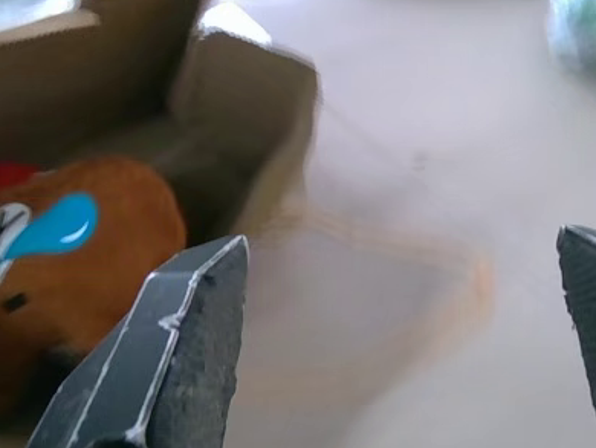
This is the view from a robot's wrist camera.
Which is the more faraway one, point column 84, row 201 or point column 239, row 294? It would be point column 84, row 201.
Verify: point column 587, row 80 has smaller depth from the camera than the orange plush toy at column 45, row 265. No
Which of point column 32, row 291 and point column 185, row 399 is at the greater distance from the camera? Point column 32, row 291, it's more distant.
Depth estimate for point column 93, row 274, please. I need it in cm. It's 20.6 cm away.
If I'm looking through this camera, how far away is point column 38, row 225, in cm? Close to 21.0 cm.
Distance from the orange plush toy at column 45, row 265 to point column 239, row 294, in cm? Best guess: 12.8 cm.
